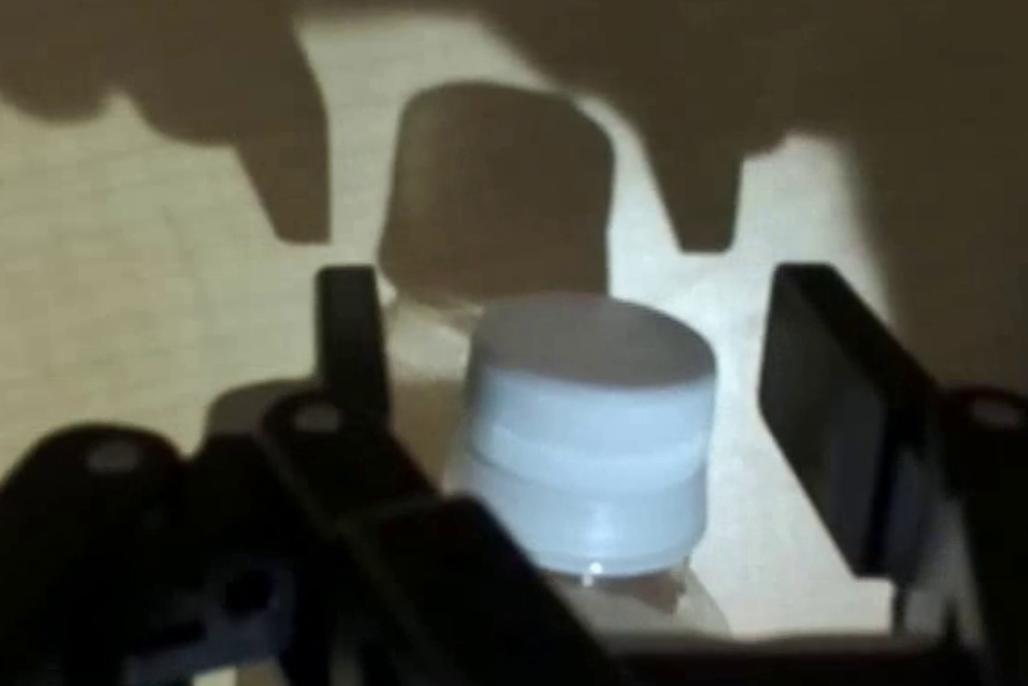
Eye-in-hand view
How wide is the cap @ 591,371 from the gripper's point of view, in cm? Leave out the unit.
3.0
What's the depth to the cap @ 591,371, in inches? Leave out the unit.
6.3
